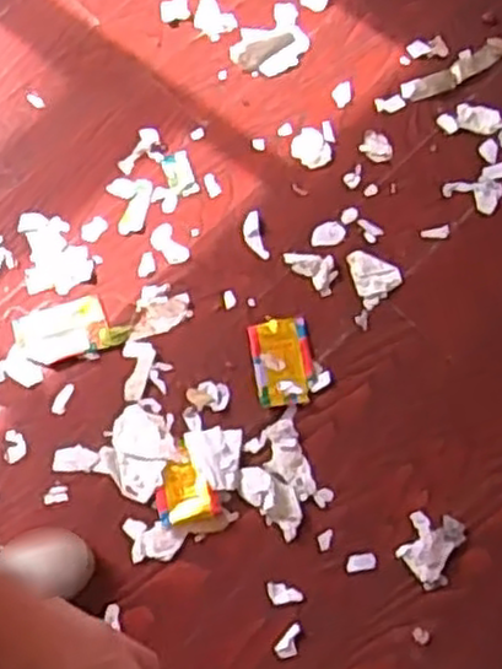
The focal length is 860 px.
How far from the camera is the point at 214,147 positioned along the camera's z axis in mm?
1483

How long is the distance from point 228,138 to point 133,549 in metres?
0.699

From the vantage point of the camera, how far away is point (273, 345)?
1395 millimetres

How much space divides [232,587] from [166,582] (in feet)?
0.326

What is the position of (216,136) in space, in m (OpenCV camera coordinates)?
(-0.060, -0.345, 1.486)

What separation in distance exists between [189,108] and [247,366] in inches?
18.65

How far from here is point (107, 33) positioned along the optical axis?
153.6cm

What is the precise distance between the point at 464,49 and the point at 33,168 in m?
0.793

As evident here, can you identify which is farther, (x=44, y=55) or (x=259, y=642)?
(x=44, y=55)

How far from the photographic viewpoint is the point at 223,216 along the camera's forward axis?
1.459 m

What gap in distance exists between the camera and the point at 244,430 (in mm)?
1366

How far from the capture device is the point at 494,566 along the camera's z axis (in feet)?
4.333

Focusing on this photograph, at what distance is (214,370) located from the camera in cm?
139.4

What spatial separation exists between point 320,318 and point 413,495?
307 mm

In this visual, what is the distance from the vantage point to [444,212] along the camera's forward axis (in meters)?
1.454

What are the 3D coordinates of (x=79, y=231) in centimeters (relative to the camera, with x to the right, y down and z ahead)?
(-29.1, -17.5, 144.7)

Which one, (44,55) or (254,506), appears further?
(44,55)

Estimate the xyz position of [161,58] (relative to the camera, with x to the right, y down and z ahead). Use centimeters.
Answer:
(-16.2, -50.0, 153.0)

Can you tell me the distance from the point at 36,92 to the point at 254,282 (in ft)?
1.733

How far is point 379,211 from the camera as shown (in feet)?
4.804
